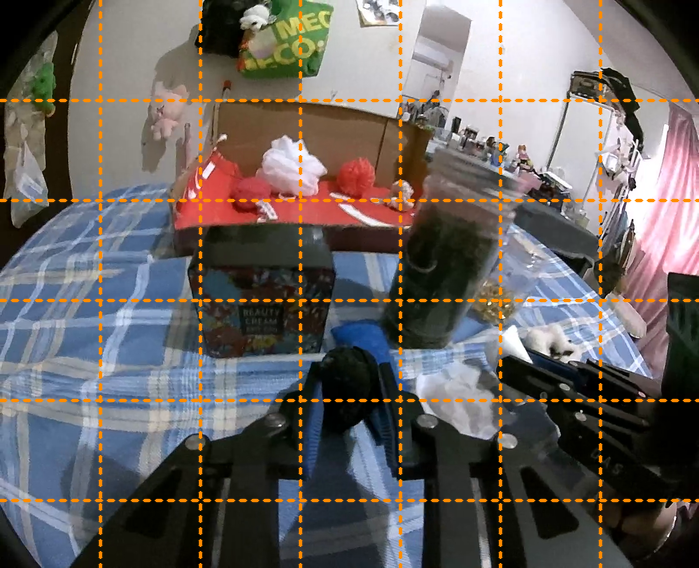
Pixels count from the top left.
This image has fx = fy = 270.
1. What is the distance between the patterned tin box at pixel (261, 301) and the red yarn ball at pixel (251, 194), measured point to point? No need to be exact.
Roughly 213 mm
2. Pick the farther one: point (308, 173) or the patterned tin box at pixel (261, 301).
Point (308, 173)
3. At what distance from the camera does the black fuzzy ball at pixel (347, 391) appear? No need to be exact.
Roughly 103 mm
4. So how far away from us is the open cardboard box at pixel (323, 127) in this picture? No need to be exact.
Roughly 370 mm
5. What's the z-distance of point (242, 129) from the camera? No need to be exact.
Roughly 331 mm
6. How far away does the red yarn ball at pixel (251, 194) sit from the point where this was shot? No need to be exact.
Roughly 278 mm
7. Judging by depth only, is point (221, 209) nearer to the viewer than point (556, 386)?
No
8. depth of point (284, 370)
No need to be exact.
Roughly 140 mm
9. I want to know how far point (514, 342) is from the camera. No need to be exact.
Roughly 149 mm
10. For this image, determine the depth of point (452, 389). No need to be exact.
Roughly 150 mm
